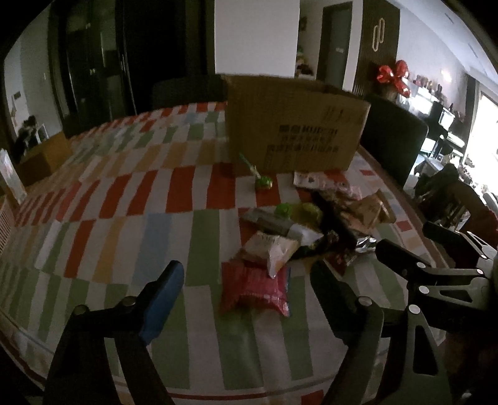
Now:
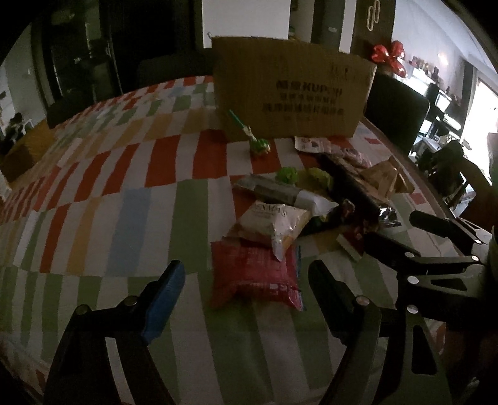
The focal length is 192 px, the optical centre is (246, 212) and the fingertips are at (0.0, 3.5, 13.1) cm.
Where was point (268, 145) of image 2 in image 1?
[270, 182]
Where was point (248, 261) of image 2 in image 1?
[248, 278]
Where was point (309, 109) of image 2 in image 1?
[308, 148]
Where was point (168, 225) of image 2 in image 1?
[186, 246]
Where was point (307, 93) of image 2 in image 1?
[306, 135]
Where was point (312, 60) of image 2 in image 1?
[311, 106]
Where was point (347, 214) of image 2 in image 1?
[331, 243]
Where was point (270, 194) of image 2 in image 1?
[269, 226]
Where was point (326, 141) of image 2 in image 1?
[322, 176]
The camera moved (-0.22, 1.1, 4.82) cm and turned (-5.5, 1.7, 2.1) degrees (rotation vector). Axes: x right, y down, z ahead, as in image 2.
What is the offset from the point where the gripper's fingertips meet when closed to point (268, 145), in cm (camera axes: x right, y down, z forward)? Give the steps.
In image 1: (270, 182)
Lens distortion: too large to triangulate
Estimated depth ~ 23.1 cm
Right of the camera ~ 2.7 cm
Down from the camera ~ -8.4 cm
From the fingertips = (right, down, depth) - fingertips = (2.7, -8.4, 23.1) - (0.0, 3.5, 13.1) = (2.7, -11.9, 10.0) cm
Between the fingers? no
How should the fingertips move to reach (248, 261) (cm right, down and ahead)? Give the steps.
In image 1: (248, 278)
Lens distortion: small
Without the rotation = (248, 278) rotated by (5.5, -1.7, -2.1) degrees = (244, 258)
Parallax in x = 244 - 248 = -4 px, too small to triangulate
Estimated depth ~ 13.1 cm
Right of the camera = (x - centre x) * depth / focal length = (248 - 246) * 13.1 / 192 = 0.1 cm
Down from the camera = (y - centre y) * depth / focal length = (261 - 212) * 13.1 / 192 = 3.3 cm
From the fingertips = (right, down, depth) - fingertips = (0.1, 3.3, 13.1) - (0.0, 3.5, 13.1) = (0.1, -0.2, 0.0) cm
Between the fingers? yes
